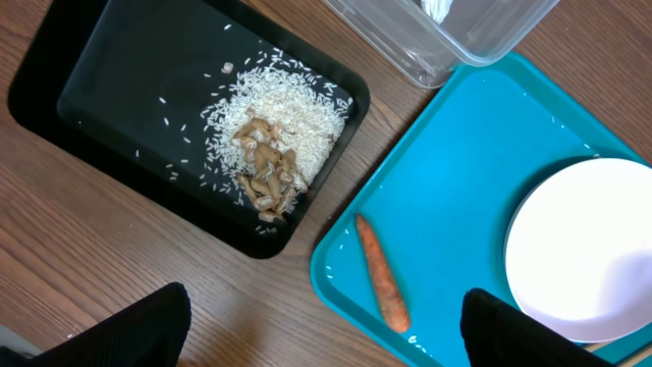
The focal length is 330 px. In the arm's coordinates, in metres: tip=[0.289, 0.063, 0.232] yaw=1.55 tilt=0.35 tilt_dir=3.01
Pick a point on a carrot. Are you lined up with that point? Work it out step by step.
Carrot: at (385, 289)
Going straight down, the gripper lands at: (317, 196)
Offset right in the image ≈ 0.067 m
Offset up in the image ≈ -0.090 m
Image right, in the arm's axes = (cos(yaw), sin(yaw)) = (cos(1.55), sin(1.55)) = (0.021, 1.000)
Image up, in the arm's axes = (-sin(yaw), cos(yaw)) = (-1.000, 0.021)
Move = offset right × image right + offset up × image up = 0.067 × (0.021, 1.000) + (-0.090) × (-1.000, 0.021) = (0.091, 0.065) m
New position = tip + move = (0.289, 0.063) + (0.091, 0.065) = (0.380, 0.128) m
Distance to move = √(0.091² + 0.065²) = 0.112 m
Lined up (within 0.02 m)? 0.112 ≥ 0.02, so no
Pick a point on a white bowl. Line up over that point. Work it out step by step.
White bowl: at (578, 251)
Going straight down, the gripper lands at: (317, 196)
Offset right in the image ≈ 0.271 m
Offset up in the image ≈ -0.058 m
Image right, in the arm's axes = (cos(yaw), sin(yaw)) = (cos(1.55), sin(1.55)) = (0.021, 1.000)
Image up, in the arm's axes = (-sin(yaw), cos(yaw)) = (-1.000, 0.021)
Move = offset right × image right + offset up × image up = 0.271 × (0.021, 1.000) + (-0.058) × (-1.000, 0.021) = (0.064, 0.270) m
New position = tip + move = (0.289, 0.063) + (0.064, 0.270) = (0.353, 0.333) m
Distance to move = √(0.064² + 0.270²) = 0.277 m
Lined up already (within 0.02 m)? 0.277 ≥ 0.02, so no
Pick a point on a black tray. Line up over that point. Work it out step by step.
Black tray: at (123, 52)
Going straight down, the gripper lands at: (317, 196)
Offset right in the image ≈ -0.184 m
Offset up in the image ≈ 0.133 m
Image right, in the arm's axes = (cos(yaw), sin(yaw)) = (cos(1.55), sin(1.55)) = (0.021, 1.000)
Image up, in the arm's axes = (-sin(yaw), cos(yaw)) = (-1.000, 0.021)
Move = offset right × image right + offset up × image up = -0.184 × (0.021, 1.000) + 0.133 × (-1.000, 0.021) = (-0.137, -0.181) m
New position = tip + move = (0.289, 0.063) + (-0.137, -0.181) = (0.152, -0.118) m
Distance to move = √((-0.137)² + (-0.181)²) = 0.227 m
Lined up already (within 0.02 m)? 0.227 ≥ 0.02, so no
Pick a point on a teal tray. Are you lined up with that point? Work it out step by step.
Teal tray: at (501, 130)
Going straight down, the gripper lands at: (317, 196)
Offset right in the image ≈ 0.183 m
Offset up in the image ≈ 0.064 m
Image right, in the arm's axes = (cos(yaw), sin(yaw)) = (cos(1.55), sin(1.55)) = (0.021, 1.000)
Image up, in the arm's axes = (-sin(yaw), cos(yaw)) = (-1.000, 0.021)
Move = offset right × image right + offset up × image up = 0.183 × (0.021, 1.000) + 0.064 × (-1.000, 0.021) = (-0.060, 0.184) m
New position = tip + move = (0.289, 0.063) + (-0.060, 0.184) = (0.229, 0.247) m
Distance to move = √((-0.060)² + 0.184²) = 0.194 m
Lined up (within 0.02 m)? 0.194 ≥ 0.02, so no
